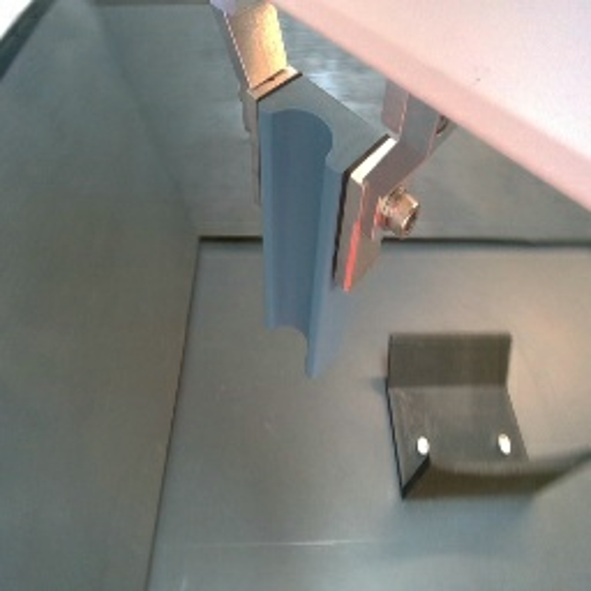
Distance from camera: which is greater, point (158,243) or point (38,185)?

point (158,243)

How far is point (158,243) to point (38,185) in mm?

112

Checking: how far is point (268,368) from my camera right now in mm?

365

